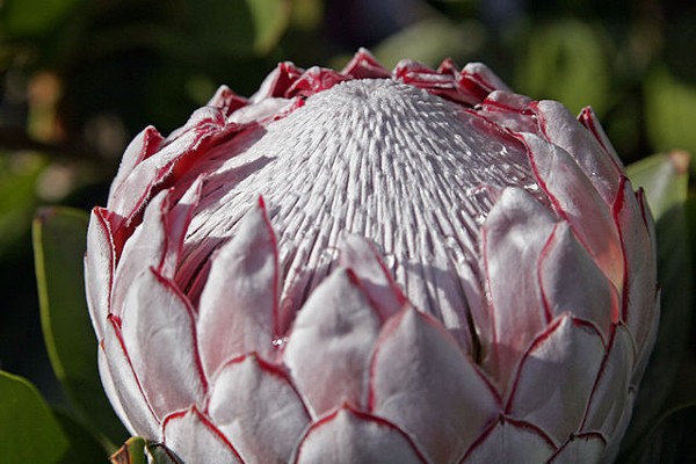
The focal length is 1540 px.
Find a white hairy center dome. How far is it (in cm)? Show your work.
Pixel: (367, 190)
Edge pixels: (203, 190), (537, 187)
Size in the image = √((537 - 203)² + (190 - 187)²) = 334 px
Actual size ≈ 5.9 cm
Distance = focal length · actual size / size in the image = 1540 · 5.9 / 334 = 27.2 cm
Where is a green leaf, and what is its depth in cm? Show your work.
Pixel: (672, 284)
Edge pixels: (637, 444), (674, 152)
Size in the image = √((674 - 637)² + (444 - 152)²) = 294 px
Actual size ≈ 6.2 cm
Distance = focal length · actual size / size in the image = 1540 · 6.2 / 294 = 32.5 cm
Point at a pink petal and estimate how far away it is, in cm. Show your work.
Pixel: (516, 281)
Edge pixels: (505, 388), (519, 188)
Size in the image = √((519 - 505)² + (388 - 188)²) = 200 px
Actual size ≈ 3.3 cm
Distance = focal length · actual size / size in the image = 1540 · 3.3 / 200 = 25.4 cm
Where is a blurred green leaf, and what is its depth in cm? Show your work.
Pixel: (71, 314)
Edge pixels: (48, 208), (115, 442)
Size in the image = √((115 - 48)² + (442 - 208)²) = 243 px
Actual size ≈ 5.3 cm
Distance = focal length · actual size / size in the image = 1540 · 5.3 / 243 = 33.6 cm
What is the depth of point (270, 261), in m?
0.25
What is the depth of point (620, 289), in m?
0.27
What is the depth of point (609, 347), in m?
0.26
